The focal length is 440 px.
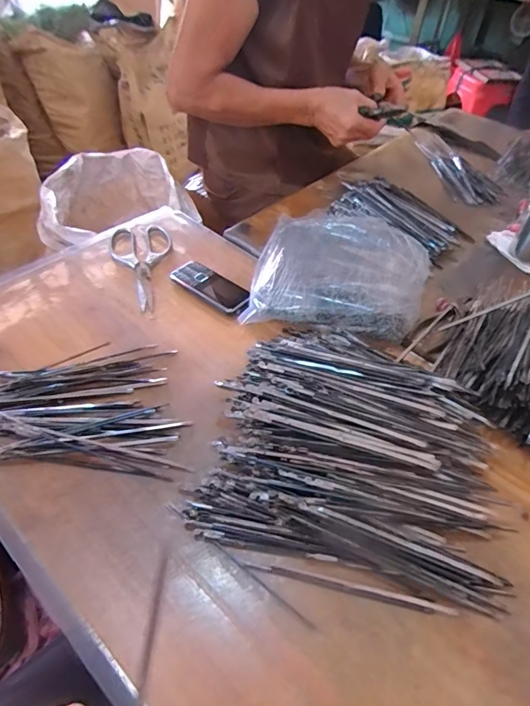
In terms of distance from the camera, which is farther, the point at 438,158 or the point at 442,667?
the point at 438,158

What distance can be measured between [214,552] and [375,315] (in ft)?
1.107

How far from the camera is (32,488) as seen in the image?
1.426 feet

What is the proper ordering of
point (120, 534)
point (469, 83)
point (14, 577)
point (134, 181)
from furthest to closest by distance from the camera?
point (469, 83)
point (134, 181)
point (14, 577)
point (120, 534)

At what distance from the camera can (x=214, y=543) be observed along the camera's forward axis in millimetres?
404

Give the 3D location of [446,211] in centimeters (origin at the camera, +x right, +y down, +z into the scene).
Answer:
(34.6, -27.0, 83.4)

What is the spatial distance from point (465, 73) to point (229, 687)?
8.365ft

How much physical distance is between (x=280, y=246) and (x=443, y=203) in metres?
0.409

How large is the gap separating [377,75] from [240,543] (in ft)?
2.747

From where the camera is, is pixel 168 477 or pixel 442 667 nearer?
pixel 442 667

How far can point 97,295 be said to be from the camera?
2.131 feet

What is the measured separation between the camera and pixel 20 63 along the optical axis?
5.320 feet

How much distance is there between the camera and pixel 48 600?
374 mm

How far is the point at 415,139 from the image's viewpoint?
1.012 m

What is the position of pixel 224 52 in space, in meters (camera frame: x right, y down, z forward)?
(-0.067, -0.499, 0.728)

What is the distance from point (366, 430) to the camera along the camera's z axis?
17.02 inches

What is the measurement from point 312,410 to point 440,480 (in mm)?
139

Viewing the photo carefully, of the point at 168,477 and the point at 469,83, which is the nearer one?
the point at 168,477

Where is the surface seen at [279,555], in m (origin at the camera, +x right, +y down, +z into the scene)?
(0.014, 0.185, 0.401)

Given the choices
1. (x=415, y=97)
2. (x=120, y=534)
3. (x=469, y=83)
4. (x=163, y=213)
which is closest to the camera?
(x=120, y=534)

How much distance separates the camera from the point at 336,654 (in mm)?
355

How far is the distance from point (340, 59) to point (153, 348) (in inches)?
28.35

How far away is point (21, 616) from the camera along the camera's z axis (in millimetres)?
864
